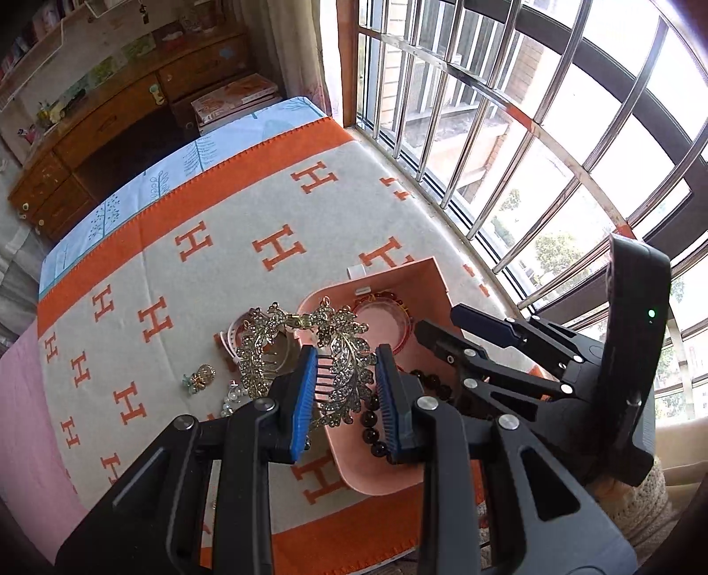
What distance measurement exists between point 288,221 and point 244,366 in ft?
0.687

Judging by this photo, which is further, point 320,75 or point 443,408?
point 320,75

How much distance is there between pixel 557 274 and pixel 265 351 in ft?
2.055

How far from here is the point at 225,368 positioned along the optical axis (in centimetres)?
24.2

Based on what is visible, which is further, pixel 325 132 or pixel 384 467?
pixel 325 132

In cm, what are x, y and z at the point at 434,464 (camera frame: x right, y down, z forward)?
(2.2, 4.6, 5.3)

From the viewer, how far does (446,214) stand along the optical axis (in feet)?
2.394

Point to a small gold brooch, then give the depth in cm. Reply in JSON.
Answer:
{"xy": [200, 377], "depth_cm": 23.2}

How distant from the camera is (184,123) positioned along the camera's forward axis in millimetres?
787

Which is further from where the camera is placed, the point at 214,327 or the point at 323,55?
the point at 323,55

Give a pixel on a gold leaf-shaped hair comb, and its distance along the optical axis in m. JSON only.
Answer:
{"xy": [350, 349], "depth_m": 0.131}

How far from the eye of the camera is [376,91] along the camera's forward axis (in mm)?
694

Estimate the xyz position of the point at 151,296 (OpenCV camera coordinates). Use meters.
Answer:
(-0.242, 0.024, 0.272)

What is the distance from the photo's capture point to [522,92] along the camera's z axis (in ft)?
1.074

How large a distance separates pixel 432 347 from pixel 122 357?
34.5 cm

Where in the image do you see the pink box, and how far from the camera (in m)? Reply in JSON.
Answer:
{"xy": [394, 283], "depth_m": 0.254}

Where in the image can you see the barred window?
(508,132)

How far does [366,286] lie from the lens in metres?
0.244

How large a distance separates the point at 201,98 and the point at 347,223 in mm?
774

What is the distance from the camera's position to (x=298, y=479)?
0.653ft

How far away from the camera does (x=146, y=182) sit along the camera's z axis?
1.165 ft
